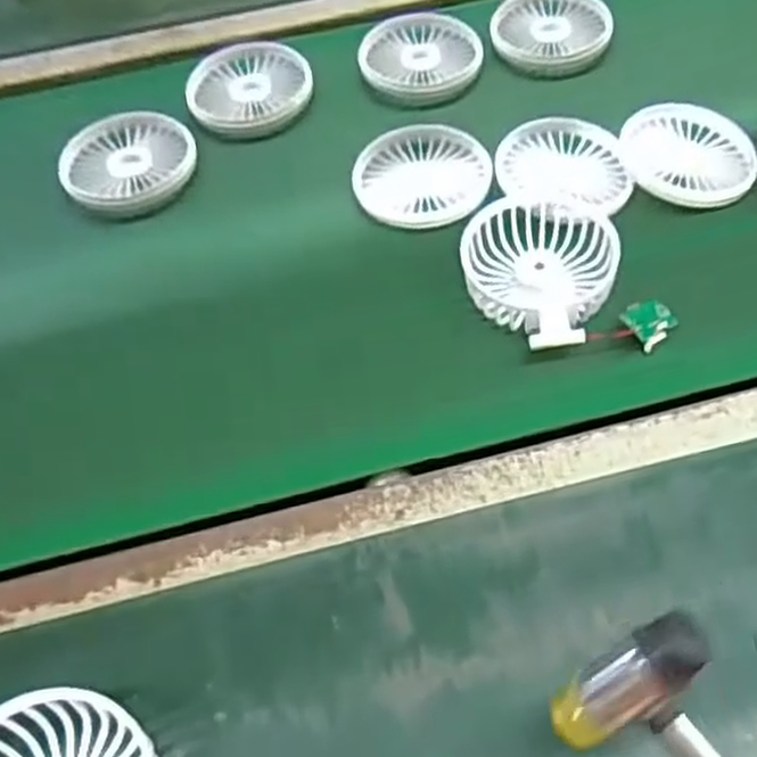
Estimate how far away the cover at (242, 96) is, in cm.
62.1
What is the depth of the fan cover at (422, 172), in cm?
56.3
